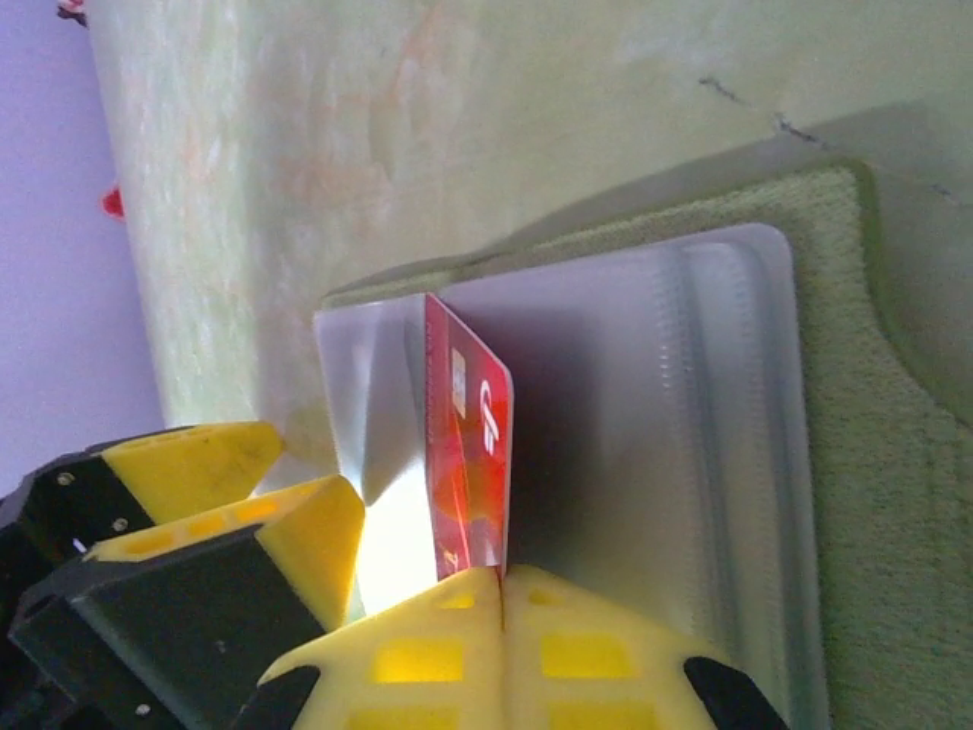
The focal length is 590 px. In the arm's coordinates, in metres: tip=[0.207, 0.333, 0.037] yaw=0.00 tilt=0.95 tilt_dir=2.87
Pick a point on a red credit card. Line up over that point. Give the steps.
Red credit card: at (467, 380)
Spot straight below the gripper: (596, 553)
Gap right in the image ~ -0.022 m
Gap up in the image ~ 0.029 m
Image right, in the arm's axes = (cos(yaw), sin(yaw)) = (cos(0.00), sin(0.00)) = (1.000, 0.000)
Image up, in the arm's axes = (-sin(yaw), cos(yaw)) = (0.000, 1.000)
Move = gap right * image right + gap up * image up = -0.022 * (1.000, 0.000) + 0.029 * (0.000, 1.000) = (-0.022, 0.029) m
New position = tip + move = (0.207, 0.333) + (-0.022, 0.029) = (0.185, 0.362) m
Distance to move = sqrt((-0.022)**2 + 0.029**2) = 0.036 m
Already lined up (within 0.02 m)? 0.036 >= 0.02, so no
